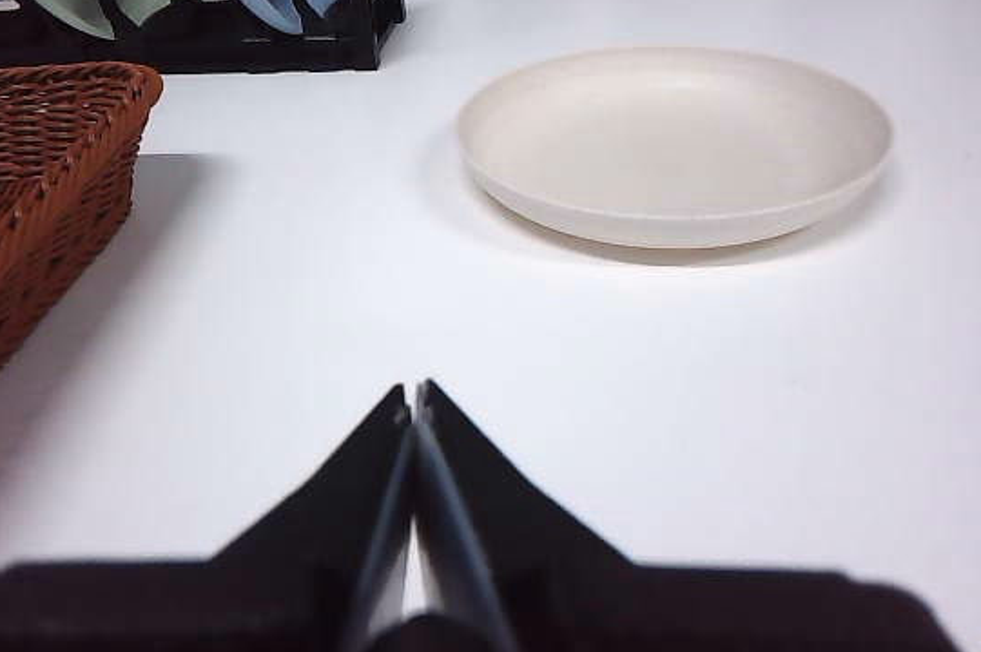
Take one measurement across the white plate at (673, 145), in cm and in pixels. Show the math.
Actual span ~ 18.9 cm
Edge pixels: (461, 149), (891, 149)
Apparent span = 891 - 461 = 430 px
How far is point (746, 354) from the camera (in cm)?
29.2
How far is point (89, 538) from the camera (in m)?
0.252
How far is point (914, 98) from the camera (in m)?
0.454
